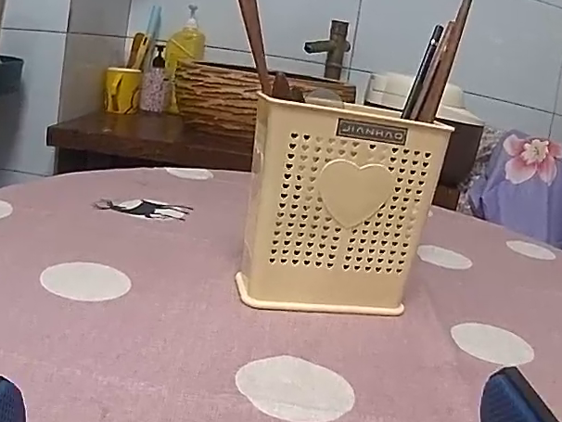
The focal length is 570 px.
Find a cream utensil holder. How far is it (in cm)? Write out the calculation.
Position in the image: (341, 180)
Endpoints: (249, 199), (426, 220)
Span in the image = sqrt((426 - 249)^2 + (220 - 199)^2) = 178 px
True span: about 13.6 cm
Distance from the camera = focal length * true span / span in the image = 570 * 13.6 / 178 = 43.6 cm
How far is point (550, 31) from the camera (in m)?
1.351
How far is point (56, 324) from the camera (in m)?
0.352
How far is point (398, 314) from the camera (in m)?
0.442
